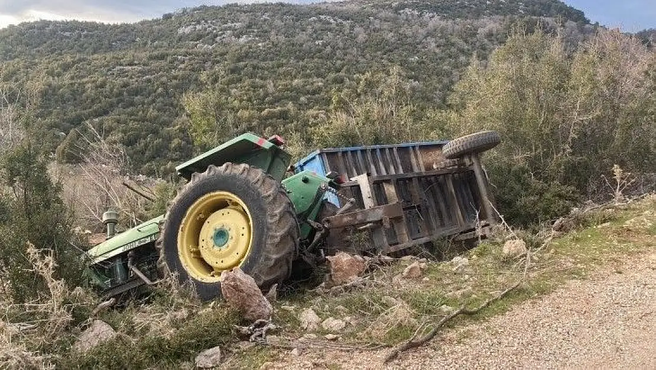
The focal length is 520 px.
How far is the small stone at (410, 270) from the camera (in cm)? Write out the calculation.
Edge pixels: (402, 273), (421, 272)
Physical span ≈ 19.4 cm
Span in pixels = √((421 - 402)² + (273 - 272)²) = 19 px
Depth = focal length · physical span / span in pixels = 520 · 19.4 / 19 = 530.9 cm
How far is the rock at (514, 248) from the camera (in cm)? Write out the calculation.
Edge pixels: (502, 249), (526, 248)
Physical span ≈ 25.3 cm
Span in pixels = √((526 - 502)² + (249 - 248)²) = 24 px
Depth = focal length · physical span / span in pixels = 520 · 25.3 / 24 = 548.2 cm
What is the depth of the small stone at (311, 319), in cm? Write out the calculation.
Edge pixels: (298, 319), (321, 319)
Physical span ≈ 17.8 cm
Span in pixels = 321 - 298 = 23 px
Depth = focal length · physical span / span in pixels = 520 · 17.8 / 23 = 402.4 cm
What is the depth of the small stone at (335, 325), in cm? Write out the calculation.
Edge pixels: (322, 322), (345, 327)
Physical span ≈ 18.1 cm
Span in pixels = √((345 - 322)² + (327 - 322)²) = 24 px
Depth = focal length · physical span / span in pixels = 520 · 18.1 / 24 = 392.2 cm
